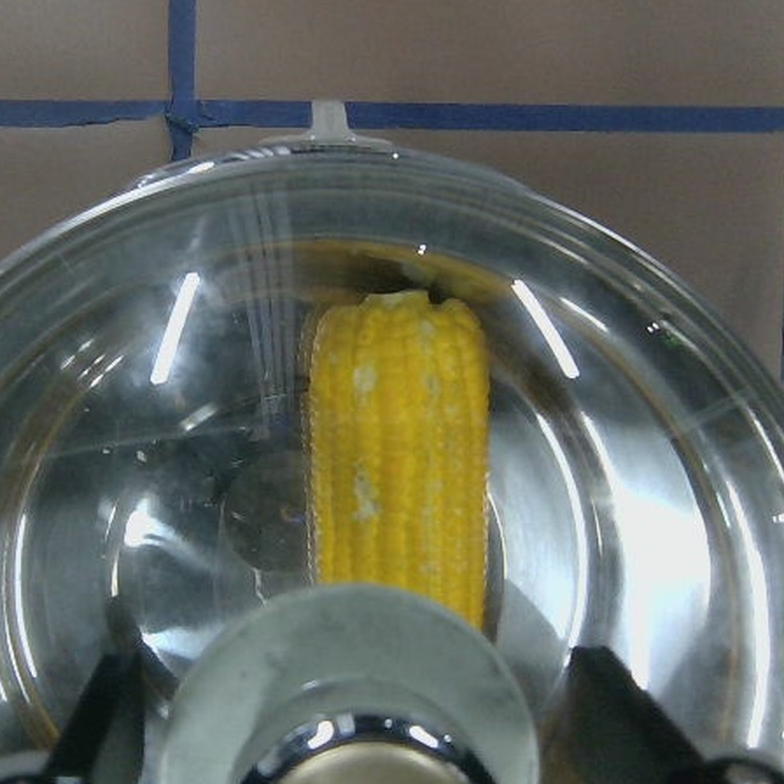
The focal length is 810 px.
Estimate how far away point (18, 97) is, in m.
0.30
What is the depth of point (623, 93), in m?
0.31
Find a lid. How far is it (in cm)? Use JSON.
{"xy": [90, 440], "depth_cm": 25.5}
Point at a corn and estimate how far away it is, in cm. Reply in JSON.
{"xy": [398, 401], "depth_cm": 21.6}
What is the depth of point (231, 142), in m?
0.31
